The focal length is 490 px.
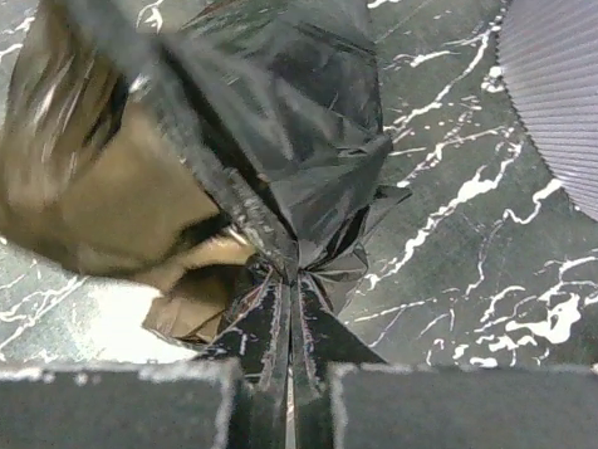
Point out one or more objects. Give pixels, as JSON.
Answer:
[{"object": "black trash bag", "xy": [282, 77]}]

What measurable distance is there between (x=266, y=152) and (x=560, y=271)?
314 mm

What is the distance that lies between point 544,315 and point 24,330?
397 millimetres

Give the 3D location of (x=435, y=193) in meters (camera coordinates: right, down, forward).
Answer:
(0.100, -0.023, 0.361)

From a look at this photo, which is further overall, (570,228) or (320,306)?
(570,228)

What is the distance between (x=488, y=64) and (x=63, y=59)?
0.978 ft

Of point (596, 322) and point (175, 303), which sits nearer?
point (175, 303)

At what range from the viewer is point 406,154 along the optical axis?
14.02 inches

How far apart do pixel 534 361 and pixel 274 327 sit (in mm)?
350

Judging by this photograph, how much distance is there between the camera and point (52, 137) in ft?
0.474

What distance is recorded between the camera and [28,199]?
0.488 feet

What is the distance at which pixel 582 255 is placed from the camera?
0.371 metres

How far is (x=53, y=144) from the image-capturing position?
0.145 metres

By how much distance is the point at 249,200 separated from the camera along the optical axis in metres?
0.133

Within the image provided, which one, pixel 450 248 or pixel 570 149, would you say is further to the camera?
pixel 450 248

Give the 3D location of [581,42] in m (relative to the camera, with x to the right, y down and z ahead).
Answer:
(0.140, -0.090, 0.241)

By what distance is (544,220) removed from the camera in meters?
0.366

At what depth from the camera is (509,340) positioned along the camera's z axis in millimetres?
379
